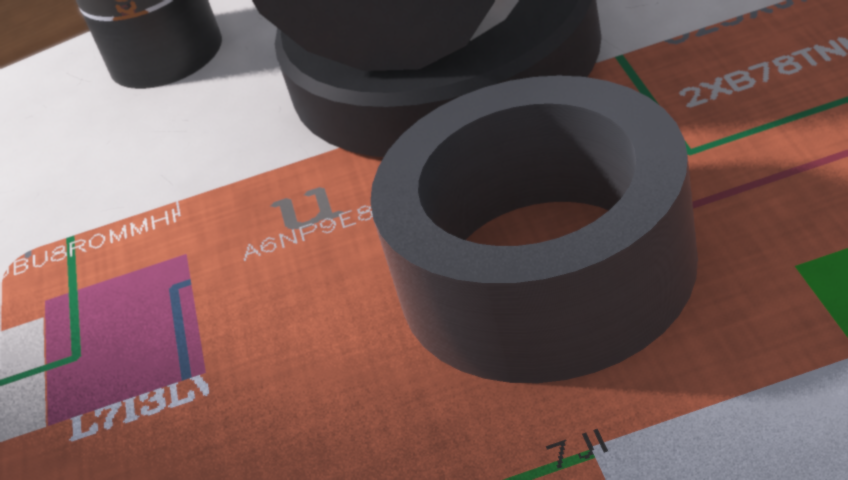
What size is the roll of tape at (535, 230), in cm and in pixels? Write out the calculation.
Real span ≈ 10.4 cm
Endpoints: (385, 255), (692, 204)
Span in the image = sqrt((692 - 385)^2 + (255 - 204)^2) = 311 px
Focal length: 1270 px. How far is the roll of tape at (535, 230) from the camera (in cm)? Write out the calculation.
Depth = focal length * real span / span in the image = 1270 * 10.4 / 311 = 42.5 cm
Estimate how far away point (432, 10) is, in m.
0.493
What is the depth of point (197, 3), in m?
0.619
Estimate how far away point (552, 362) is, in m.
0.424
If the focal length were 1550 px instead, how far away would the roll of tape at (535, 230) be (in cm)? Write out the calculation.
Depth = focal length * real span / span in the image = 1550 * 10.4 / 311 = 51.8 cm
